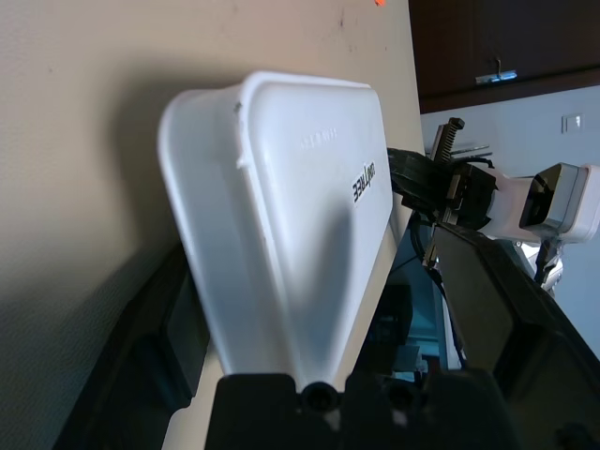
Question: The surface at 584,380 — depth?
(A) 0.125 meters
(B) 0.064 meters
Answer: (B)

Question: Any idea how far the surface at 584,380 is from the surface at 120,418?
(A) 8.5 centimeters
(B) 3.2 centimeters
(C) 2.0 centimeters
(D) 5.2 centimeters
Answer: (A)

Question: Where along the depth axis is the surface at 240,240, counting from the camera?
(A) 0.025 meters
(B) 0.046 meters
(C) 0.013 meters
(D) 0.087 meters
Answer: (D)

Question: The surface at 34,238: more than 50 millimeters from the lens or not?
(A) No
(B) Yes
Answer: (B)

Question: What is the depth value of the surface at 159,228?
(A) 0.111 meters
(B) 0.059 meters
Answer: (A)

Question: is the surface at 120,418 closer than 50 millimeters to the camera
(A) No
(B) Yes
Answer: (A)

